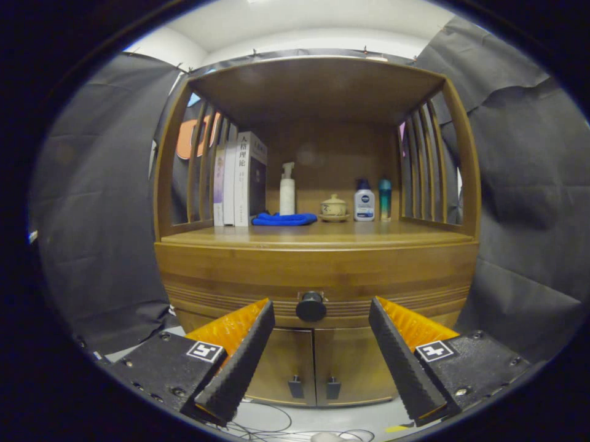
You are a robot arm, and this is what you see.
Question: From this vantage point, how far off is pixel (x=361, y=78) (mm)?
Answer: Around 288 mm.

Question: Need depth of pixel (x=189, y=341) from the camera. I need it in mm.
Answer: About 72 mm from the camera.

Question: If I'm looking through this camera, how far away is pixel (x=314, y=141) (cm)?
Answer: Its depth is about 58.9 cm.

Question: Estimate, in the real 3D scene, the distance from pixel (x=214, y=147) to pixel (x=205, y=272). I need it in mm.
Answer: Around 372 mm.

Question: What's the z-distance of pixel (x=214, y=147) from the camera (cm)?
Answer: Looks like 46.1 cm.

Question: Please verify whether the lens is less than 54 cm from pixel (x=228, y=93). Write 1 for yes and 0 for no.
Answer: 1

